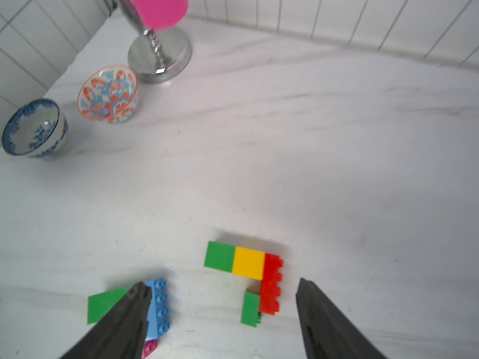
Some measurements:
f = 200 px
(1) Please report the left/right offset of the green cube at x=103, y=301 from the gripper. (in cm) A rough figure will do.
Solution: 16 centimetres to the left
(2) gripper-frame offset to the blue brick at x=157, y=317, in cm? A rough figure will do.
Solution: 9 centimetres to the left; 18 centimetres down; 9 centimetres forward
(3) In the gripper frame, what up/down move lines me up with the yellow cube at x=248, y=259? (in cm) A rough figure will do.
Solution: 12 centimetres down
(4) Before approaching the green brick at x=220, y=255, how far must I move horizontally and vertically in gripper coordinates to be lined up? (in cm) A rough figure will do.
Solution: 1 centimetre to the left and 12 centimetres down
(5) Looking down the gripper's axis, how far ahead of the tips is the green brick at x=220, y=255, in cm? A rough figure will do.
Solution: 14 centimetres
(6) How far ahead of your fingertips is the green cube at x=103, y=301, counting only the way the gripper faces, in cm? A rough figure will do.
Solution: 11 centimetres
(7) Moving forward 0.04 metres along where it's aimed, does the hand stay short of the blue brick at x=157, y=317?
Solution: Yep
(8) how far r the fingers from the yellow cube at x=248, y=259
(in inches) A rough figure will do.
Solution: 7 inches
